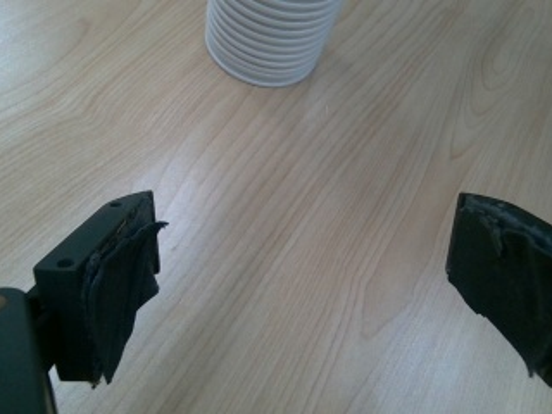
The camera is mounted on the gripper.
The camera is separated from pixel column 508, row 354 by 183 mm.
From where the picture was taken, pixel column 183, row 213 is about 176 mm away.
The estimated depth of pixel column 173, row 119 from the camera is 196 mm.
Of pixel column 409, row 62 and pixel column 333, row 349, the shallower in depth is pixel column 333, row 349.
